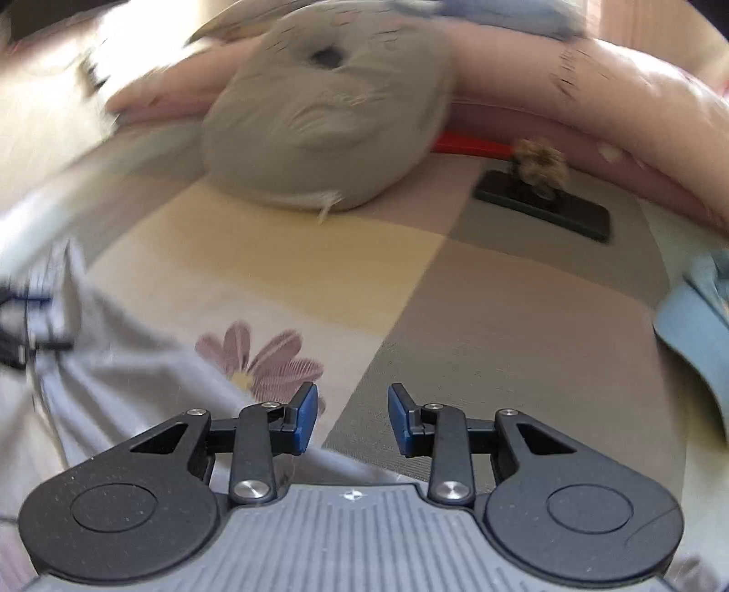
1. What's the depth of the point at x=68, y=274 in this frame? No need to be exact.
about 31 centimetres
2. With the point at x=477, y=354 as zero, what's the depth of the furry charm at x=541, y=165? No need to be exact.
about 8 centimetres
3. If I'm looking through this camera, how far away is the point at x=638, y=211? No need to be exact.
about 32 centimetres
